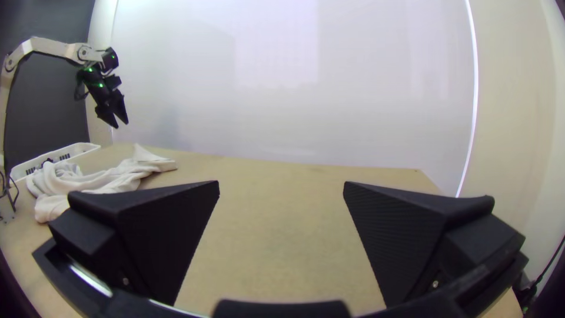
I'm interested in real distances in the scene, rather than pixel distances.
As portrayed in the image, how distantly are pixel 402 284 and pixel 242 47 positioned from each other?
2.425 feet

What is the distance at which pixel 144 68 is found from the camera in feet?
2.604

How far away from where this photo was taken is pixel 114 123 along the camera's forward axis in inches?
17.77

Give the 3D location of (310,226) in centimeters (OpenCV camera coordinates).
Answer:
(4.3, 14.3, 29.3)

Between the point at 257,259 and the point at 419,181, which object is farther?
the point at 419,181

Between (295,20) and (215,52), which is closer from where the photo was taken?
(295,20)

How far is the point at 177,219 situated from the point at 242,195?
0.337m

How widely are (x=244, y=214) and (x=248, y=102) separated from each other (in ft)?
1.496

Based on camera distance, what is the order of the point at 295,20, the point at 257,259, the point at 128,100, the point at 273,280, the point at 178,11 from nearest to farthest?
the point at 273,280 < the point at 257,259 < the point at 295,20 < the point at 178,11 < the point at 128,100

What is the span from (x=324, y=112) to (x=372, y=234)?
0.591 meters

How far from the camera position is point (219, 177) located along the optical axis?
46.9 cm

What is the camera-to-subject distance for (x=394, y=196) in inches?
2.51

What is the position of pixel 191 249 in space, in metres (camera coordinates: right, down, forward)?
(-0.040, 0.050, 0.072)

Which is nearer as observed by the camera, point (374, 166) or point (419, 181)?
point (419, 181)

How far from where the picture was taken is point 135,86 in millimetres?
831

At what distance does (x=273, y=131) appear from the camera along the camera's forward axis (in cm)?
70.0

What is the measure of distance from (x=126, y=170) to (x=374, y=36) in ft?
2.762

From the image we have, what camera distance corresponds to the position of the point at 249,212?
1.089 ft

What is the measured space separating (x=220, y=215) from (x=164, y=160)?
0.282m

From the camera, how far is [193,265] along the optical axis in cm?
19.8

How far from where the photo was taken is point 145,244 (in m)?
0.047

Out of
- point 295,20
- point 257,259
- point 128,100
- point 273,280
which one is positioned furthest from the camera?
point 128,100

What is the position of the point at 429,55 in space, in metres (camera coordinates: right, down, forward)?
(0.499, -0.272, 0.513)
